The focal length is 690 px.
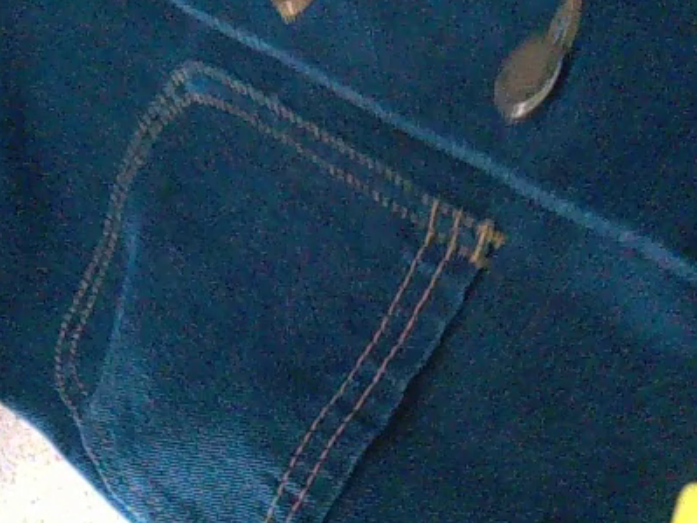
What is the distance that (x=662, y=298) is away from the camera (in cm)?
12.9

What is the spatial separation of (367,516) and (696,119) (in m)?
0.113

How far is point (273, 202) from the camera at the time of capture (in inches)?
7.44

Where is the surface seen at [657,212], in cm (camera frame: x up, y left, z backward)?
(0.9, -5.7, -12.9)

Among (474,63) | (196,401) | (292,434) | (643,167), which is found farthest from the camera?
(196,401)

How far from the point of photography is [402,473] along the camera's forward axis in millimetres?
162

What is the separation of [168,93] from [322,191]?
71 mm

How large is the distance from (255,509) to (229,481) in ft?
0.038

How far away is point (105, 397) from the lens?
21.8 centimetres

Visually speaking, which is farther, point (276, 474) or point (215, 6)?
point (215, 6)

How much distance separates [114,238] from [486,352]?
13.9 cm

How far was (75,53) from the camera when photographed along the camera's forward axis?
0.806ft

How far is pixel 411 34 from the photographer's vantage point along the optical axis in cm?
16.1

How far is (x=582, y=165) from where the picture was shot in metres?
0.138

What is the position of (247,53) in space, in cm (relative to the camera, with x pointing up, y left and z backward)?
(5.9, 2.9, -19.4)

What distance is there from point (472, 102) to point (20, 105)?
20.1 cm

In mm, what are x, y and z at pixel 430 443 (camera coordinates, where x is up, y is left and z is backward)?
(-42, -19, -159)

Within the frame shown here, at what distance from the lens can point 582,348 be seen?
13.9 cm

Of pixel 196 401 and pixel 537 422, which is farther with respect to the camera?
pixel 196 401

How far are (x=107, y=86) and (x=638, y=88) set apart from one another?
17.5 centimetres

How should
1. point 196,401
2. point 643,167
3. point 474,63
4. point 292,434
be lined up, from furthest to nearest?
point 196,401 > point 292,434 > point 474,63 > point 643,167

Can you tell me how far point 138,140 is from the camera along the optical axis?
0.224 metres

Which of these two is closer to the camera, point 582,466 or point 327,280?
point 582,466
